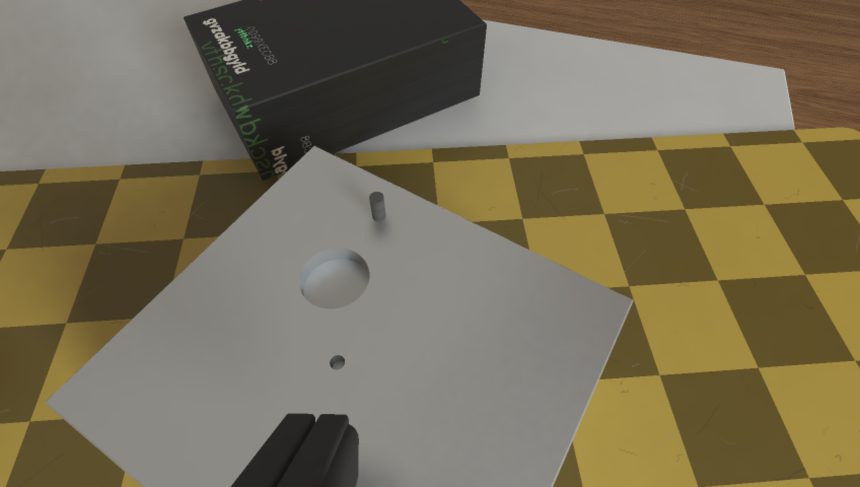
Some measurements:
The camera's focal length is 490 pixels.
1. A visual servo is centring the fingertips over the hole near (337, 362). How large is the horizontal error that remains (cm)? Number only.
3
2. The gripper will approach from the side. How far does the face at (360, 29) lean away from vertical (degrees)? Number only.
90
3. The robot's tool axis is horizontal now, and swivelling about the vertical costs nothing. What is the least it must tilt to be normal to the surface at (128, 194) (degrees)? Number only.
90
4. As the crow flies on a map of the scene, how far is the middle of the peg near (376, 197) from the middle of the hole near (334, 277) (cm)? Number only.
3
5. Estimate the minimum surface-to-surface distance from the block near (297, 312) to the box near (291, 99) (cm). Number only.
4
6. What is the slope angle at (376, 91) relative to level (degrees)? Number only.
90
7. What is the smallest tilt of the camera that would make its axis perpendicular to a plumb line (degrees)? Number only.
56
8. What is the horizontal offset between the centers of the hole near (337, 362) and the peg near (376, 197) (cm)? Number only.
5
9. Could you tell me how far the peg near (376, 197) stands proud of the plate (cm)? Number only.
1
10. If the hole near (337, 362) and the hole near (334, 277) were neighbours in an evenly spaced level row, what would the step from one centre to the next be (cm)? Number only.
3
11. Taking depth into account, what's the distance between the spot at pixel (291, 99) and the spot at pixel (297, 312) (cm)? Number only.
11
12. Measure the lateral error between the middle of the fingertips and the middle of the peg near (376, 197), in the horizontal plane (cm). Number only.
9
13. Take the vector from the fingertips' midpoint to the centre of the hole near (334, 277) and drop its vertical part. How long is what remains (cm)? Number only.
6
